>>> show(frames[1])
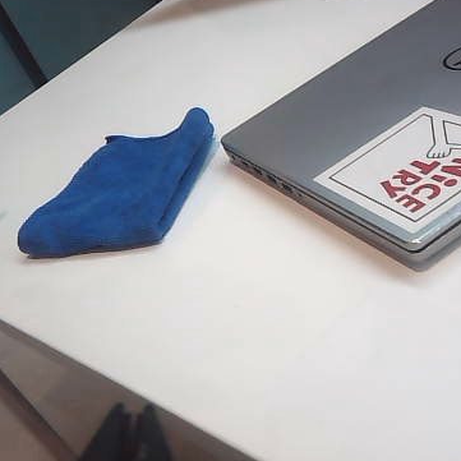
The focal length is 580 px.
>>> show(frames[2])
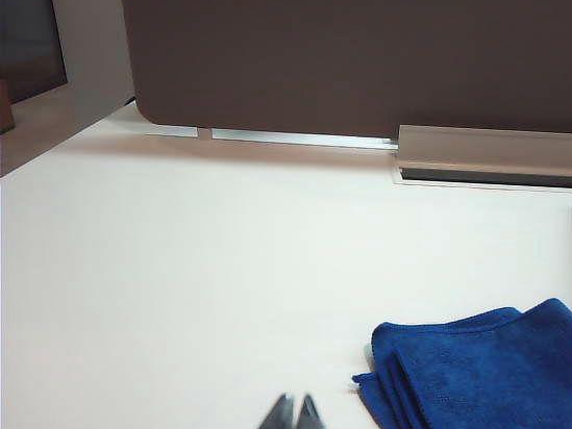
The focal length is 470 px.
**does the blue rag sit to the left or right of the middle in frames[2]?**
right

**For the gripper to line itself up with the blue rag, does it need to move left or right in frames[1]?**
left

